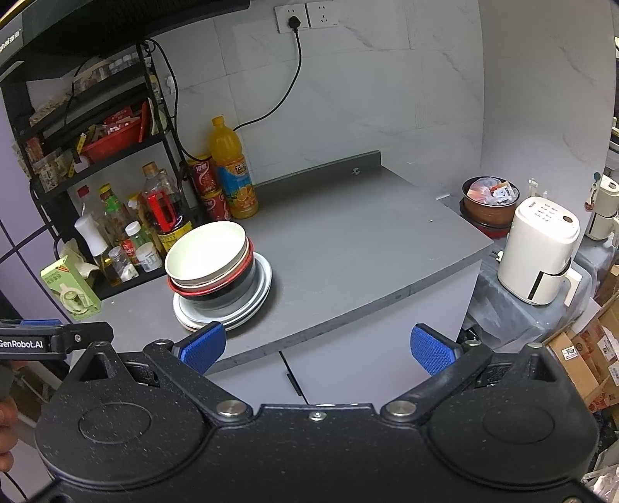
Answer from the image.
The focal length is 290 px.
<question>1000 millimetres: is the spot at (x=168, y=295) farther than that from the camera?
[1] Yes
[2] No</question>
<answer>2</answer>
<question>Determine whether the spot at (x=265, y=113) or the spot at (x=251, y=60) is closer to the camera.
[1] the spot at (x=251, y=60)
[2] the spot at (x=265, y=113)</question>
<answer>1</answer>
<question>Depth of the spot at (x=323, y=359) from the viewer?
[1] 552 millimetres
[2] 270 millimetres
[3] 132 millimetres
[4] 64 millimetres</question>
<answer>1</answer>
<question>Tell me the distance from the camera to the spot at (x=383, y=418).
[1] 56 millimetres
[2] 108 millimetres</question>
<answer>1</answer>
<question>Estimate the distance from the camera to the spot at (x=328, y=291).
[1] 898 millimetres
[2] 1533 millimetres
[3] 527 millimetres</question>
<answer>3</answer>
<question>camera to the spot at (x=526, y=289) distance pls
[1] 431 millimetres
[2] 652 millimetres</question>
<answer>2</answer>
